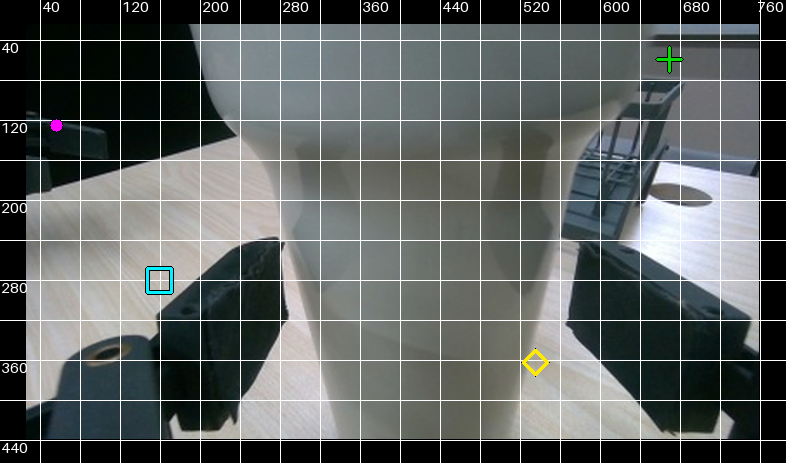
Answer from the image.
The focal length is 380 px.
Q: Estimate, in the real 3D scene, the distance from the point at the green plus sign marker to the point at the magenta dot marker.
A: 1573 mm
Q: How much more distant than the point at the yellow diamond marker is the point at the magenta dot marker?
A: 105 mm
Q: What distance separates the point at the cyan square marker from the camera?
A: 273 mm
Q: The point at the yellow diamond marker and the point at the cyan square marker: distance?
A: 258 mm
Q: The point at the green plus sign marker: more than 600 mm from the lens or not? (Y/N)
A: Y
